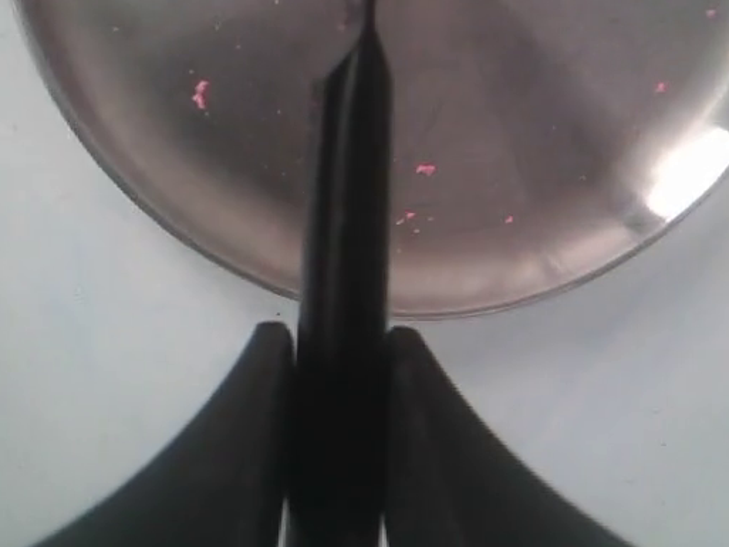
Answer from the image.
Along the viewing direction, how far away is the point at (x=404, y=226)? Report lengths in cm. around 23.7 centimetres
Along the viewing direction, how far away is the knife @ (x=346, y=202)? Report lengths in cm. around 11.3 centimetres
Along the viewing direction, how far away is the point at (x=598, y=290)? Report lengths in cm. around 25.6 centimetres
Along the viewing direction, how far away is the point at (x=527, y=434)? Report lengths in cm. around 26.4 centimetres
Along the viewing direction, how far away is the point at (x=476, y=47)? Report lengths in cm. around 22.6 centimetres
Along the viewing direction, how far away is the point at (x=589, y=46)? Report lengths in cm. around 23.1 centimetres
